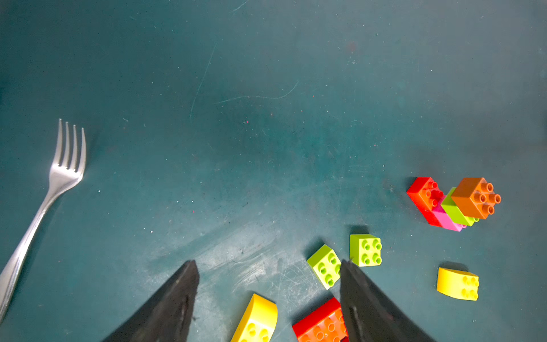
From the wrist camera's view, if the gripper slides left, is it moving away from or toward the lime green brick @ (365, 246)? Away from.
Would cropping away the left half of this picture keep the lime green brick @ (365, 246) in view? Yes.
Once the picture is rotated 180 degrees, which would have the smaller top-origin y pixel value, the lime green brick @ (365, 246) or the fork @ (65, 176)? The lime green brick.
